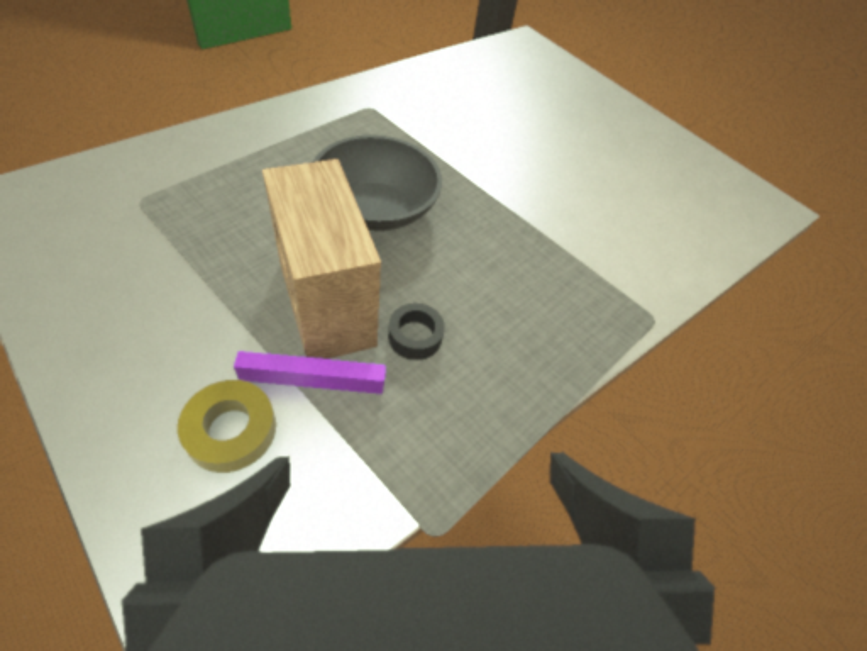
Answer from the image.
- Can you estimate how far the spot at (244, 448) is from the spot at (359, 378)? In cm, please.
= 10
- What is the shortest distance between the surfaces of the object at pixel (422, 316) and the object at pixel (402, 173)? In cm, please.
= 9
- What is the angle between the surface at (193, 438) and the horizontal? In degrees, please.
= 1
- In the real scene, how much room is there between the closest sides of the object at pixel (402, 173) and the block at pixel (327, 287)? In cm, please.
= 1
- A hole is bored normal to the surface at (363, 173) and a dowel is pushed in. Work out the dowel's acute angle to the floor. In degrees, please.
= 49
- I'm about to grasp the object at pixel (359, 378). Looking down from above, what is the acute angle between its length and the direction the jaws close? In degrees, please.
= 4
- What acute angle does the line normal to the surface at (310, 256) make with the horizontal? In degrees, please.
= 90
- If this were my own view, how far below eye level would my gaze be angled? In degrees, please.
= 54
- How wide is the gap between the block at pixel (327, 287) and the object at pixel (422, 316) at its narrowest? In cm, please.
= 1
